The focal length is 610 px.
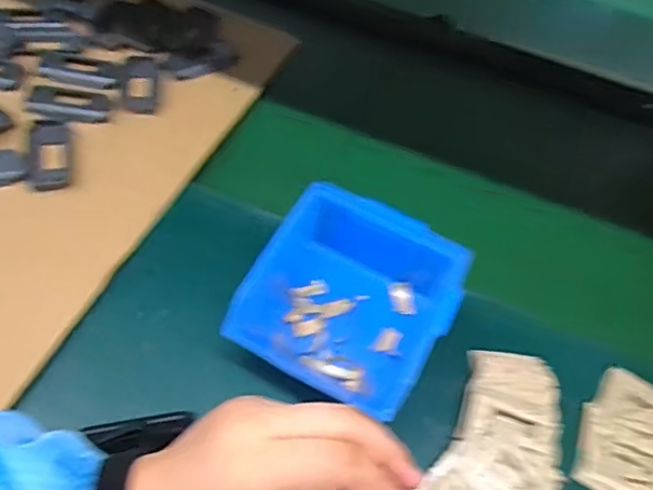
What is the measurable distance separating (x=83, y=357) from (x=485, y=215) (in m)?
0.374

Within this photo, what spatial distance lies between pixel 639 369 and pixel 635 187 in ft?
0.937

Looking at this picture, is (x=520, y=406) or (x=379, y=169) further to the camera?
(x=379, y=169)

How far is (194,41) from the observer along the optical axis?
0.597m

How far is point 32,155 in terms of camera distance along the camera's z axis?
48.0 centimetres

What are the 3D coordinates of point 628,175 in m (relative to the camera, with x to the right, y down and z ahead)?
(0.343, -0.078, 0.739)

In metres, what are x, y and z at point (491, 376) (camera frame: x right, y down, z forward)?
(0.114, 0.092, 0.431)

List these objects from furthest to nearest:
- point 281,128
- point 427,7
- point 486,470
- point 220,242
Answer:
point 427,7 > point 281,128 > point 220,242 > point 486,470

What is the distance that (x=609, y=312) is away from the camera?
0.549 metres

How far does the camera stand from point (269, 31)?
0.625 m

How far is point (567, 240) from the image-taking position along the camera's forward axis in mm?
576

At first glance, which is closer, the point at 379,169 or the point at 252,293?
the point at 252,293

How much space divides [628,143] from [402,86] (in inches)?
10.39

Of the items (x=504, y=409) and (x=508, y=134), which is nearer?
(x=504, y=409)

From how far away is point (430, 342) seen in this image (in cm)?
38.3

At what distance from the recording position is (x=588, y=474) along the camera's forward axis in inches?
16.34

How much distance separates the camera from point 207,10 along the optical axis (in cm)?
62.6

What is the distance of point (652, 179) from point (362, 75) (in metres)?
0.347

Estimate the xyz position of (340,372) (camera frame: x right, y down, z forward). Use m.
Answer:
(0.009, 0.089, 0.418)

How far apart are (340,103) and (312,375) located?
15.80 inches

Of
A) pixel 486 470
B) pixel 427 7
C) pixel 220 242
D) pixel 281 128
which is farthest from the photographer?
pixel 427 7

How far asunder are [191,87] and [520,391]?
14.99 inches

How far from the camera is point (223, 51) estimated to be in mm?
598
